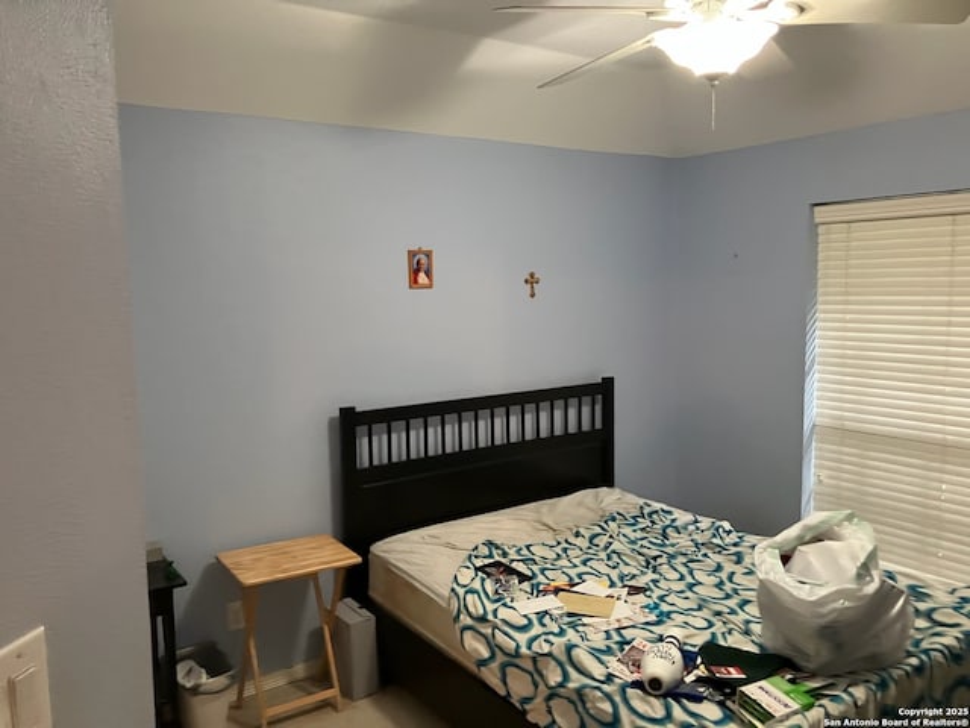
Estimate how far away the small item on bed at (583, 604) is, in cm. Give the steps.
Opposite edges: (557, 598), (615, 606)
Physical size ≈ 21.5 cm
Apparent size = √((615 - 557)² + (606 - 598)²) = 59 px
Focal length ≈ 760 px
Depth = focal length · physical size / apparent size = 760 · 21.5 / 59 = 276.9 cm
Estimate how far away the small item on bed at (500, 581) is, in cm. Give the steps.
Opposite edges: (477, 566), (526, 583)
Physical size ≈ 20.1 cm
Apparent size = √((526 - 477)² + (583 - 566)²) = 52 px
Depth = focal length · physical size / apparent size = 760 · 20.1 / 52 = 293.8 cm
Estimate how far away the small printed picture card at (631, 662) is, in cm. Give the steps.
Opposite edges: (638, 637), (624, 681)
Physical size ≈ 13.9 cm
Apparent size = √((638 - 624)² + (681 - 637)²) = 46 px
Depth = focal length · physical size / apparent size = 760 · 13.9 / 46 = 229.7 cm
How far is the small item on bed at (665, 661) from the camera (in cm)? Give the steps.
Opposite edges: (665, 635), (665, 694)
Physical size ≈ 17.1 cm
Apparent size = 694 - 635 = 59 px
Depth = focal length · physical size / apparent size = 760 · 17.1 / 59 = 220.3 cm
